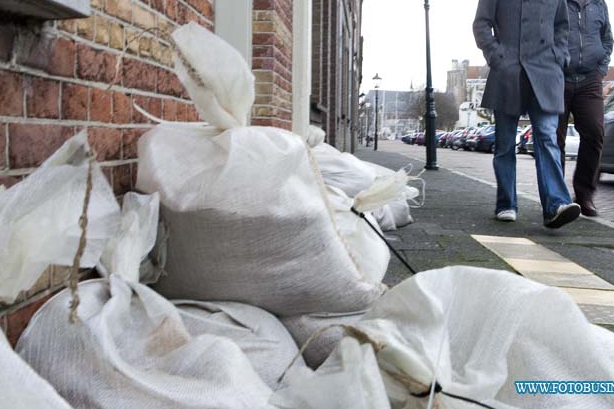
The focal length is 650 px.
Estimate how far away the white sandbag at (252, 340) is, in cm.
124.6
